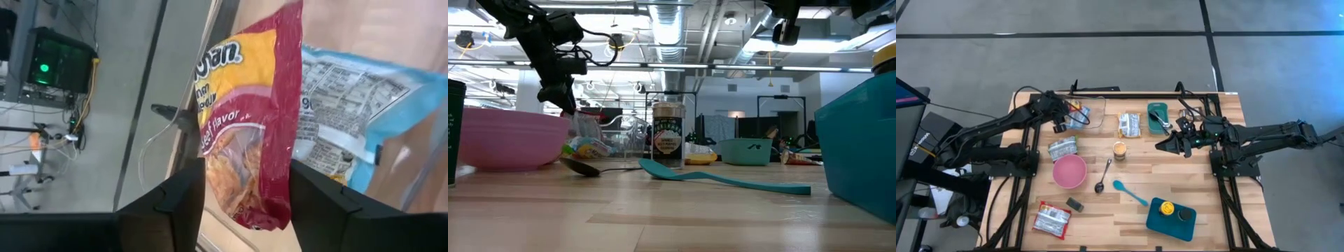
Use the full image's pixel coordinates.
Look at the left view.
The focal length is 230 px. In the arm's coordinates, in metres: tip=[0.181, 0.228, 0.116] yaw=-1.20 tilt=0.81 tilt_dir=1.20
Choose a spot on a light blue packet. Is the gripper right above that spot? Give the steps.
Light blue packet: at (351, 120)
Going straight down, the gripper lands at: (246, 167)
Gap right in the image: about 0.035 m
Gap up in the image: about 0.032 m
Image right, in the arm's axes = (cos(yaw), sin(yaw)) = (cos(-1.20), sin(-1.20)) = (0.362, -0.932)
Image up, in the arm's axes = (-sin(yaw), cos(yaw)) = (0.932, 0.362)
Move = gap right * image right + gap up * image up = 0.035 * (0.362, -0.932) + 0.032 * (0.932, 0.362) = (0.042, -0.021) m
Target = tip + move = (0.181, 0.228) + (0.042, -0.021) = (0.223, 0.207) m
Distance to move = sqrt(0.042^2 + (-0.021)^2) = 0.047 m
Lined up (within 0.02 m)? 0.047 >= 0.02, so no
